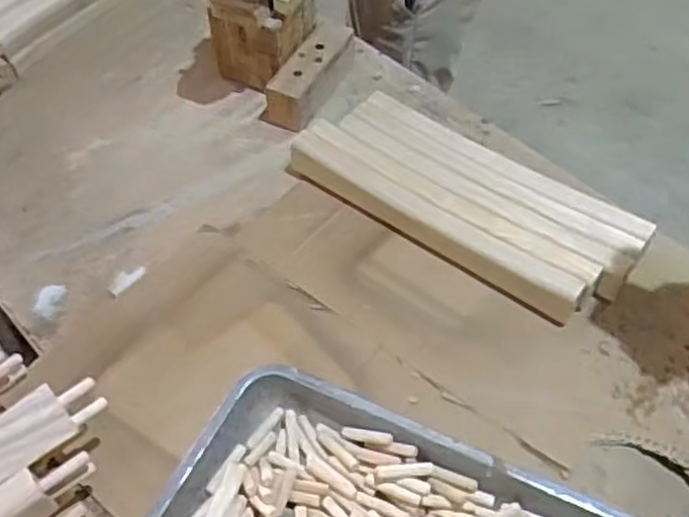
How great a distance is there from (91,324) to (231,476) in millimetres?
236

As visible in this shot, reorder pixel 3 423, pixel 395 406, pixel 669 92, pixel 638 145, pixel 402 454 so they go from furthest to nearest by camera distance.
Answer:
pixel 669 92, pixel 638 145, pixel 395 406, pixel 402 454, pixel 3 423

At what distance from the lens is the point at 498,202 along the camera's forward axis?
796 mm

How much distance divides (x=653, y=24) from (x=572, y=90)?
36.4 centimetres

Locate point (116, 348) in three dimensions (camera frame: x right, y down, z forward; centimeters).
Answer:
(-22.7, 9.0, 72.5)

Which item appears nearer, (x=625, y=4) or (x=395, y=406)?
(x=395, y=406)

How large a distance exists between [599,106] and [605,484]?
153.0cm

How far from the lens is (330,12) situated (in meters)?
1.220

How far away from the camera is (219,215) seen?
2.739 ft

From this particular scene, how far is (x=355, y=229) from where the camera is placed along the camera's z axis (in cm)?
82.7

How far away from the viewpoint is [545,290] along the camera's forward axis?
2.409ft

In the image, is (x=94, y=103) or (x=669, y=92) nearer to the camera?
(x=94, y=103)

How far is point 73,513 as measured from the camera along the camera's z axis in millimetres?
623

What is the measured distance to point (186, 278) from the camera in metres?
0.783

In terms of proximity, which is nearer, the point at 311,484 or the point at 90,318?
the point at 311,484

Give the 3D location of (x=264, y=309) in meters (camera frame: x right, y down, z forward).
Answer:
(-0.085, 0.054, 0.770)

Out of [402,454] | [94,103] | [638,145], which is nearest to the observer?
[402,454]

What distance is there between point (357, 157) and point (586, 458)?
0.401 m

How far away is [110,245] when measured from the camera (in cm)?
82.3

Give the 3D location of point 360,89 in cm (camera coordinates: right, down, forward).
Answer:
(2.1, -22.5, 96.5)

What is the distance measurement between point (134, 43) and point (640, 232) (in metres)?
0.721

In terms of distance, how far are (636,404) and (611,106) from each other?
1.458 metres

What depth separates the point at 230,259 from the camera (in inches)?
31.49
